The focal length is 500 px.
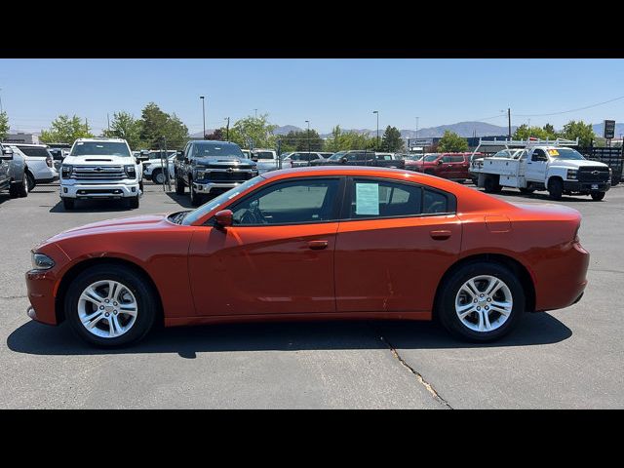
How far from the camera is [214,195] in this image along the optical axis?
1552 cm

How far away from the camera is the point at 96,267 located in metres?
4.36

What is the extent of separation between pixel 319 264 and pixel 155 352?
1.60 meters

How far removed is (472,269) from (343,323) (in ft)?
4.70

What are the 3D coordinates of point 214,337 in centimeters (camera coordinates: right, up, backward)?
(-91, -97, -467)

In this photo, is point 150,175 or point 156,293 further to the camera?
point 150,175

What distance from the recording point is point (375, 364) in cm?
411

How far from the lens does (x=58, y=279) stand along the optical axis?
4.33m

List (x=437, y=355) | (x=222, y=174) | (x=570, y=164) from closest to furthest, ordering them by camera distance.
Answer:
(x=437, y=355)
(x=222, y=174)
(x=570, y=164)

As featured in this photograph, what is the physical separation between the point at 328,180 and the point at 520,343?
2309mm

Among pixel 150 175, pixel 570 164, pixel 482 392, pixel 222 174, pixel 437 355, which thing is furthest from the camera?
pixel 150 175

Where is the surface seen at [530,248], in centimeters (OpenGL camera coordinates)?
(196, -13, -449)

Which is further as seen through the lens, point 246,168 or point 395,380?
point 246,168

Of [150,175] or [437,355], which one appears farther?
[150,175]

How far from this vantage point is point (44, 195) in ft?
64.4

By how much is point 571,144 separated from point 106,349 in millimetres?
26615

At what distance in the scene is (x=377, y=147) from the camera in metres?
62.0

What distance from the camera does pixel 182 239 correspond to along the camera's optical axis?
4.35 m

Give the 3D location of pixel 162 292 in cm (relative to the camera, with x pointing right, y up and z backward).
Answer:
(-129, -50, -434)

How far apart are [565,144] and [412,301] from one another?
2417 centimetres

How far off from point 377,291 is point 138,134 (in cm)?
7786

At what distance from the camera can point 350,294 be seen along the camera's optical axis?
441 cm

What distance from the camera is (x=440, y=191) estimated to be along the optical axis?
4645 mm
